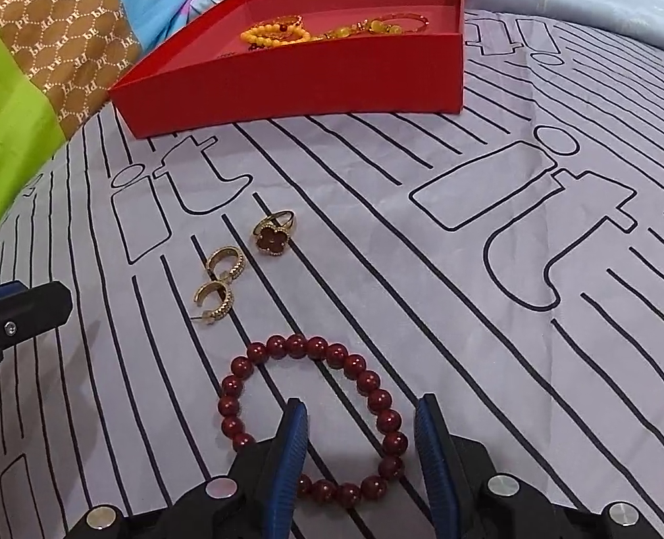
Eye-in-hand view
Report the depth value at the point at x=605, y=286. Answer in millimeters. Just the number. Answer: 131
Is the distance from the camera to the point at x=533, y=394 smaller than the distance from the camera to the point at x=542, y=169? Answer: yes
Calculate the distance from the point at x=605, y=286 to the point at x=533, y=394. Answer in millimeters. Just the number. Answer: 56
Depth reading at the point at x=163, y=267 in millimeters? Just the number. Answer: 186
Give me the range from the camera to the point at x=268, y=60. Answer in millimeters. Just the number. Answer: 209
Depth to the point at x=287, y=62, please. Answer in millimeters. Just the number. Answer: 208
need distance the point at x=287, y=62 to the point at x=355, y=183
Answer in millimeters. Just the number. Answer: 87
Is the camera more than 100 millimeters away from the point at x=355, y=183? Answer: yes
